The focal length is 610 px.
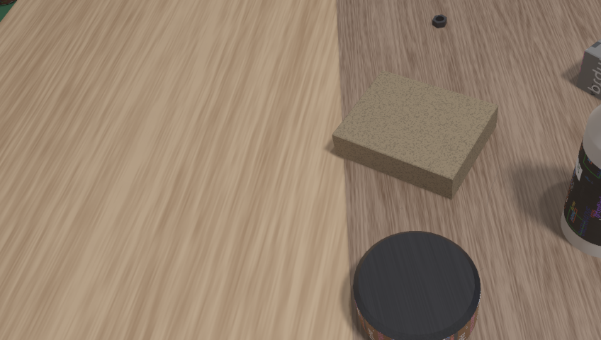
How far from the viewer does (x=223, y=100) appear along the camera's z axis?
614mm

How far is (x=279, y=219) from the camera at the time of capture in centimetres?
50.9

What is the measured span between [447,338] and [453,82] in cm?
26.7

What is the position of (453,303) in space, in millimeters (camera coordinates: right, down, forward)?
(99, 87, 398)

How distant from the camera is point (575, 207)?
16.63 inches

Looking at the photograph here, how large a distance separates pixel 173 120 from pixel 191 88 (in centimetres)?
4.5

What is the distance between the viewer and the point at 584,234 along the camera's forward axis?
1.405ft

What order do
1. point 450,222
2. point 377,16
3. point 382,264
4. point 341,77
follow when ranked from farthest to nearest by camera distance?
point 377,16, point 341,77, point 450,222, point 382,264

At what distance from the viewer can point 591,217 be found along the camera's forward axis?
0.411 m

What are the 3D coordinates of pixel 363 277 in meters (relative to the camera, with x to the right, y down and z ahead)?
(0.043, 0.074, 0.421)

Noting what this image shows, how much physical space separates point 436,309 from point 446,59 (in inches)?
11.13

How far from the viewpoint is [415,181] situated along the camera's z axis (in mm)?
500

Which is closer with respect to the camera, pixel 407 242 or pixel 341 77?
pixel 407 242

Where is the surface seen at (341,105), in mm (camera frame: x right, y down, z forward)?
(39, -60, 578)

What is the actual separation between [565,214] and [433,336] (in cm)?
14.1

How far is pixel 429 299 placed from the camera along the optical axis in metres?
0.403

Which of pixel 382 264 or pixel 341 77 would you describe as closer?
pixel 382 264

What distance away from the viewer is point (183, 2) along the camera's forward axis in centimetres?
73.5

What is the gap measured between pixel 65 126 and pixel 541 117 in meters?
0.459

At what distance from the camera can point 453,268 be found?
0.413 m

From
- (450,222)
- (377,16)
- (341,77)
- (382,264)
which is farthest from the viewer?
(377,16)

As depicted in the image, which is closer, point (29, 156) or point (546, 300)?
point (546, 300)

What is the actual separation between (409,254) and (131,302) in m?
0.221
